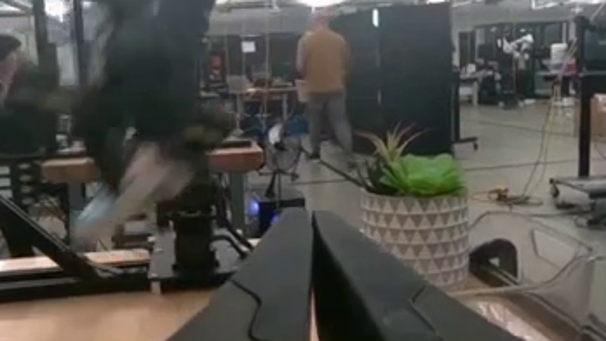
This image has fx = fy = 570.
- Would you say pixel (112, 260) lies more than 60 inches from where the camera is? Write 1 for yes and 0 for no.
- 0
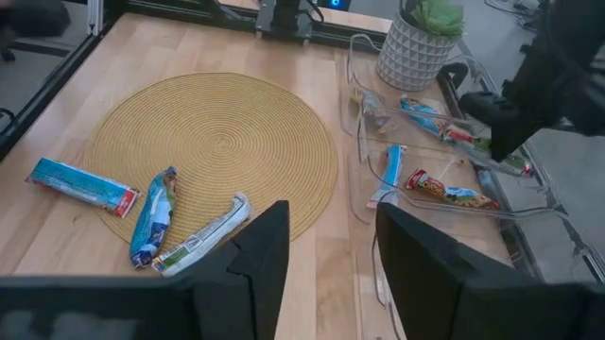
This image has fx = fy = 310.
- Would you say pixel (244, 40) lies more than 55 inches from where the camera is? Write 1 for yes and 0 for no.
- 0
